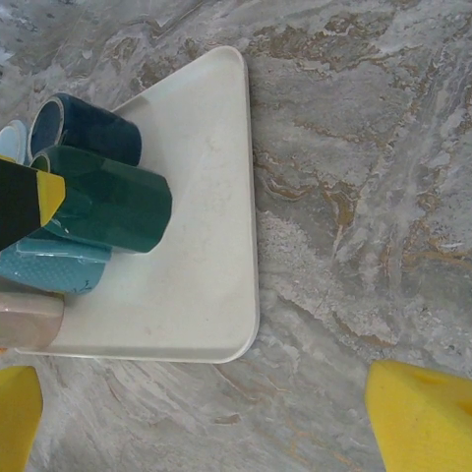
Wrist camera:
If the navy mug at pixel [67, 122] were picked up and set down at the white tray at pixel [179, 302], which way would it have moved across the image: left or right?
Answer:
right
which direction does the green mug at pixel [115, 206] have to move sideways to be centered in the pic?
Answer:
right
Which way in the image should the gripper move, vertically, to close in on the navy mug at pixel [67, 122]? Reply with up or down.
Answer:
up
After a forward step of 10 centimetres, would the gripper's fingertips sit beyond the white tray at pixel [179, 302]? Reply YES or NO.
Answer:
NO
